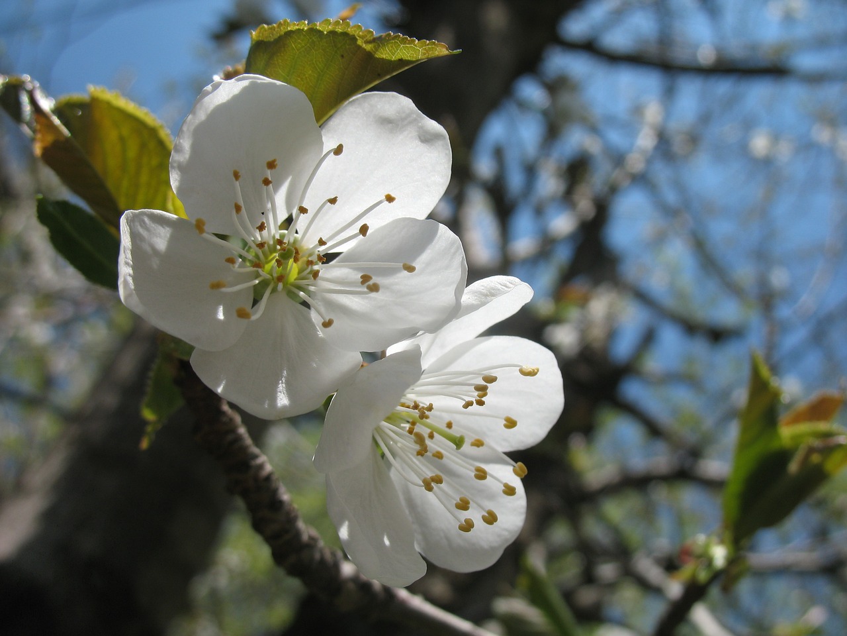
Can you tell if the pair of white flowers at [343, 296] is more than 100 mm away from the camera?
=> No
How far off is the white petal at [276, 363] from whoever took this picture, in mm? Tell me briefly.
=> Around 68 mm.
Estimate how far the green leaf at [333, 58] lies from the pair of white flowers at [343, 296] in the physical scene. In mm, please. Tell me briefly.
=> They're about 21 mm apart.
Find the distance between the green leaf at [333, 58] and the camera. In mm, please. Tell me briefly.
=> I'd say 67 mm.
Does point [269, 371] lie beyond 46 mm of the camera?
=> Yes
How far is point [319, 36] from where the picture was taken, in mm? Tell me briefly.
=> About 67 mm from the camera.
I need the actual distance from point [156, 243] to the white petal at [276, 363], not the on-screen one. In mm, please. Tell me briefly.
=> 14 mm
